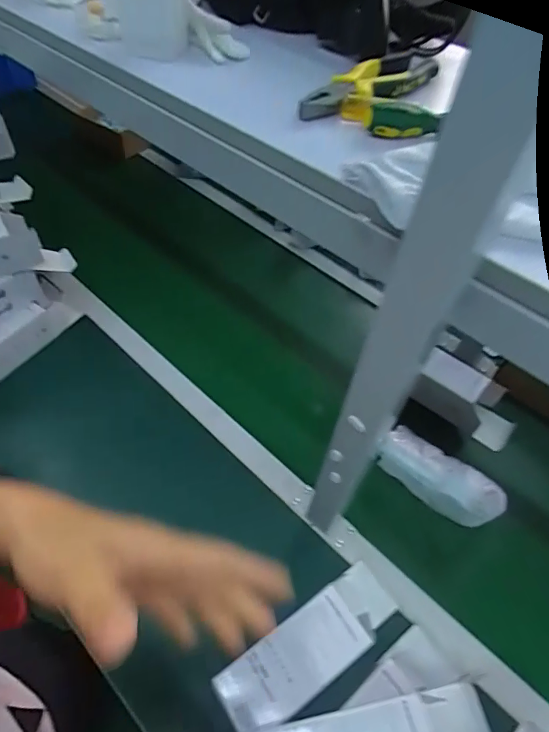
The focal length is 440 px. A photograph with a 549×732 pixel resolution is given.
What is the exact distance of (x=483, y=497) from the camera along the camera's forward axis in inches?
23.64

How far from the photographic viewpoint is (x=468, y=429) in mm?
712

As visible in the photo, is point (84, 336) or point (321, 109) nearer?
point (321, 109)

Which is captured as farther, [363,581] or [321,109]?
[363,581]

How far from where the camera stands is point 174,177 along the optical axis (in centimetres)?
117.3

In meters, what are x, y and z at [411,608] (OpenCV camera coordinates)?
(0.175, 0.310, 0.566)

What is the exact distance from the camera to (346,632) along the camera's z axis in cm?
49.2

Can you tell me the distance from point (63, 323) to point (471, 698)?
80.7cm

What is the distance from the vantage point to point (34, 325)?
752 mm

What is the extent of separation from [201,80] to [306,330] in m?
0.588

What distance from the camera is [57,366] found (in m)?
0.800

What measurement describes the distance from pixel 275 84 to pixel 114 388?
0.541 metres

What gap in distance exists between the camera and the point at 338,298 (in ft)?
3.119

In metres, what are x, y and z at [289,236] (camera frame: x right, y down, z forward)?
(0.036, -0.304, 1.035)

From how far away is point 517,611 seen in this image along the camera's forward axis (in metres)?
0.739

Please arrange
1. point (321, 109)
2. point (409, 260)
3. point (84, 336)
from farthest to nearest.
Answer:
point (84, 336)
point (321, 109)
point (409, 260)

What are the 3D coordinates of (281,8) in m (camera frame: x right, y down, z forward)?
(0.009, -0.461, 0.570)

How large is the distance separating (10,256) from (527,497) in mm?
908

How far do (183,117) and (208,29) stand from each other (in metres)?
0.109

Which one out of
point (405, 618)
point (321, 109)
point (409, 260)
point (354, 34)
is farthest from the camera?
point (405, 618)

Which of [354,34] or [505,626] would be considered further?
[505,626]

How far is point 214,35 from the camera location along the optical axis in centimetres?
43.8

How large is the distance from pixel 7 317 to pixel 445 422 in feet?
2.418
